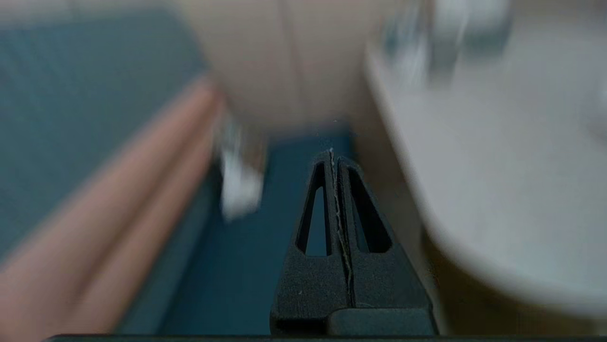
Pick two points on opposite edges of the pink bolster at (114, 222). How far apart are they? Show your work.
Physical size ~ 22.4 cm
Edges: (81, 188), (153, 262)
Size in pixels = sqrt((153 - 81)**2 + (262 - 188)**2) = 103 px
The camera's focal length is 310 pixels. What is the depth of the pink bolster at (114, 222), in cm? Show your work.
Depth = focal length * physical size / size in pixels = 310 * 22.4 / 103 = 67.4 cm
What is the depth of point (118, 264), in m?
0.63
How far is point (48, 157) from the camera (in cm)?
56.2
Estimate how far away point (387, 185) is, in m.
1.75
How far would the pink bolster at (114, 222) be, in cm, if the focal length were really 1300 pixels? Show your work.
Depth = focal length * physical size / size in pixels = 1300 * 22.4 / 103 = 282.7 cm
